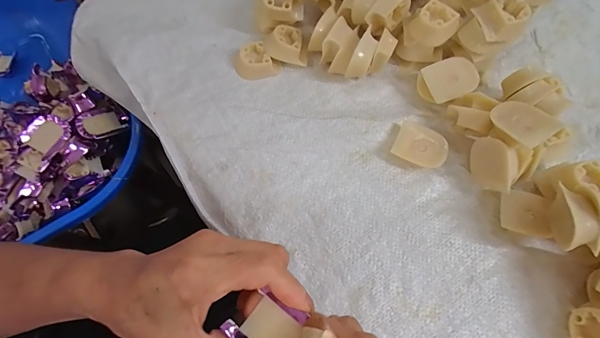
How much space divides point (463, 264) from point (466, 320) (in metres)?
0.044

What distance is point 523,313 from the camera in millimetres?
267

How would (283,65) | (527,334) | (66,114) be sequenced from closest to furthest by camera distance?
(527,334) < (283,65) < (66,114)

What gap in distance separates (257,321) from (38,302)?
13.7cm

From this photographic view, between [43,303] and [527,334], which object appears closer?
[43,303]

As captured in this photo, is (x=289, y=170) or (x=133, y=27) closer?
(x=289, y=170)

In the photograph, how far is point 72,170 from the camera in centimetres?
41.2

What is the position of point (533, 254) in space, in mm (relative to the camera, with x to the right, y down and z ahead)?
(204, 75, 286)

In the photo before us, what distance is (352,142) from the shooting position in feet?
1.039

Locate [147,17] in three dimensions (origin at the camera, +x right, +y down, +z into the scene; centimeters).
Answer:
(-16.6, -16.4, 35.5)

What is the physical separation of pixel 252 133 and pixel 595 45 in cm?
39.9

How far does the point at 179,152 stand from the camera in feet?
1.022

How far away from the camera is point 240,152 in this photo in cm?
30.9

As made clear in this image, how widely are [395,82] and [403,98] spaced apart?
20mm

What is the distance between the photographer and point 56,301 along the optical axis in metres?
0.199

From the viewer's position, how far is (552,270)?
0.922 feet

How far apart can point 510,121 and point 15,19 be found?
2.764 feet

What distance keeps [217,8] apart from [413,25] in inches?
8.45

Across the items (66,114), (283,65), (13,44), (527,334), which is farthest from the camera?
(13,44)

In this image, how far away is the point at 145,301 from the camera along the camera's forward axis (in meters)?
0.179

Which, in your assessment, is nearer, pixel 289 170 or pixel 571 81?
pixel 289 170

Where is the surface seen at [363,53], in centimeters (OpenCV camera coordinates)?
(5.8, -10.7, 30.2)

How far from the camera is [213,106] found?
1.056 feet
